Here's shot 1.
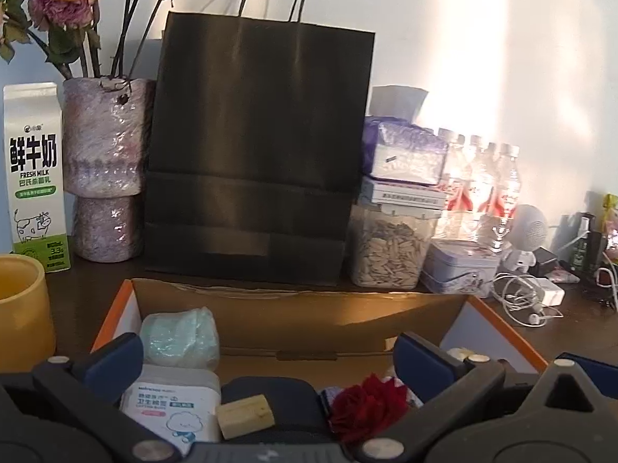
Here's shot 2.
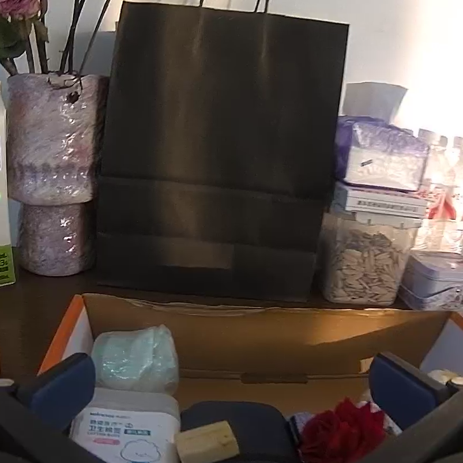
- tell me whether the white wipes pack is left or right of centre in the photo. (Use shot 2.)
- Left.
